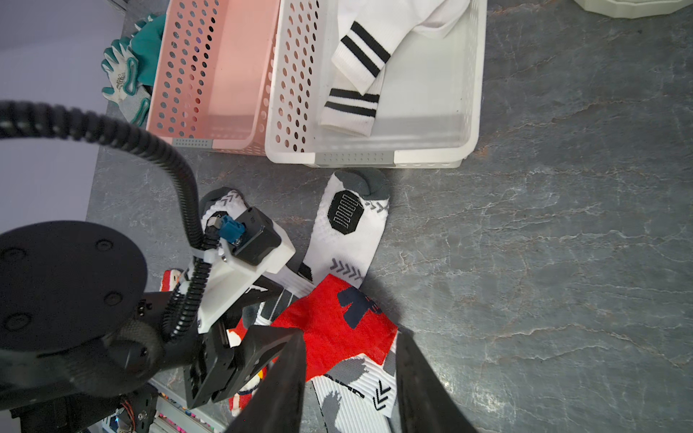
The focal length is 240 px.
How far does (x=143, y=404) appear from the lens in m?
0.41

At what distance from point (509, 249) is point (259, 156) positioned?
34.3cm

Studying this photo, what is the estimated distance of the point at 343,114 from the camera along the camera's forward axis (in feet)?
1.04

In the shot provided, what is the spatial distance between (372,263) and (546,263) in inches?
6.78

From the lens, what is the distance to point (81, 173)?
56.1 cm

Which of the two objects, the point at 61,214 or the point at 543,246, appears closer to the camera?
the point at 543,246

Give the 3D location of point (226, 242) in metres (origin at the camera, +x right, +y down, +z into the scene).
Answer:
(-0.088, 0.021, 0.175)

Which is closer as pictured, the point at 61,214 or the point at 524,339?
the point at 524,339

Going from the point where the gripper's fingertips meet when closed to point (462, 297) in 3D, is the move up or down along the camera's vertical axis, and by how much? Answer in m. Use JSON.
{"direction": "down", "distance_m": 0.034}

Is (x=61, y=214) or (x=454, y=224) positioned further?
(x=61, y=214)

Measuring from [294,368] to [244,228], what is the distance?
125 mm

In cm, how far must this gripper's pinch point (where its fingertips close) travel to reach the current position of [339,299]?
17.9

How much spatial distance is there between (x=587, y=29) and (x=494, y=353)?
0.31 metres

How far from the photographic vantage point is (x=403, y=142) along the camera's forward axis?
0.29 m

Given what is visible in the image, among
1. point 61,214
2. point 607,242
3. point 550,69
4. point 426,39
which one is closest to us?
point 607,242

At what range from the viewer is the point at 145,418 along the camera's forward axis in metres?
0.41

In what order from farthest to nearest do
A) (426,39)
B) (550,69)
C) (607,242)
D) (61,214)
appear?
(61,214)
(426,39)
(550,69)
(607,242)

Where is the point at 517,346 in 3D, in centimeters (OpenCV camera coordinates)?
(16.4, 12.3, 23.5)

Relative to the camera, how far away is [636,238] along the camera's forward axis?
210 millimetres

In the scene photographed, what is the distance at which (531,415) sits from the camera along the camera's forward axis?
8.89 inches

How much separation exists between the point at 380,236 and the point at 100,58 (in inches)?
31.07

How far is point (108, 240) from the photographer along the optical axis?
0.12 metres

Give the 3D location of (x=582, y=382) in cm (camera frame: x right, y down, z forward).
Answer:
(20.8, 14.2, 21.5)

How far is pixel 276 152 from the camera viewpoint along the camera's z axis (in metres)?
0.27

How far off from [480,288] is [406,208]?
10.9 centimetres

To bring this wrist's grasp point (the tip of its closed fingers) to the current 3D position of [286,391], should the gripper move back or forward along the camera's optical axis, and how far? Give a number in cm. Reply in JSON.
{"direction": "back", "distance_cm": 2.6}

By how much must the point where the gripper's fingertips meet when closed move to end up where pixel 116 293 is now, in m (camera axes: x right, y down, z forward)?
(-0.113, -0.013, 0.022)
